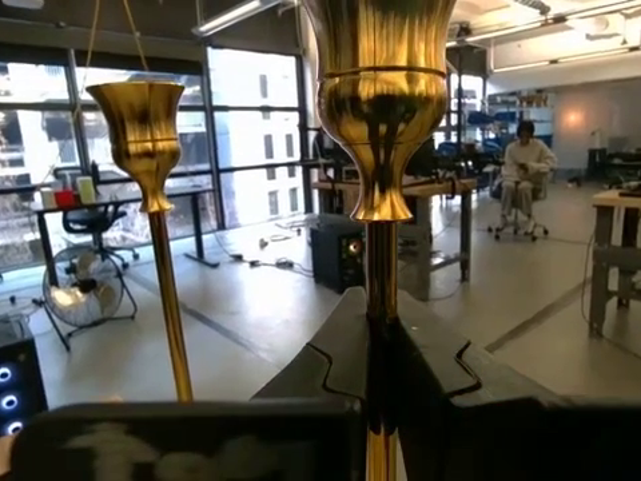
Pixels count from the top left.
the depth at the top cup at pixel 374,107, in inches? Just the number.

2.7

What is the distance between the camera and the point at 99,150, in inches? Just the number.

187.3

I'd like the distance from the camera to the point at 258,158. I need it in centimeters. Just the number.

569.2

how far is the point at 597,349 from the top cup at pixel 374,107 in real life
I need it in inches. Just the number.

109.5

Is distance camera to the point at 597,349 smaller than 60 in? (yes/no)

No.

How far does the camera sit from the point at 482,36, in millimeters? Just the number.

5182

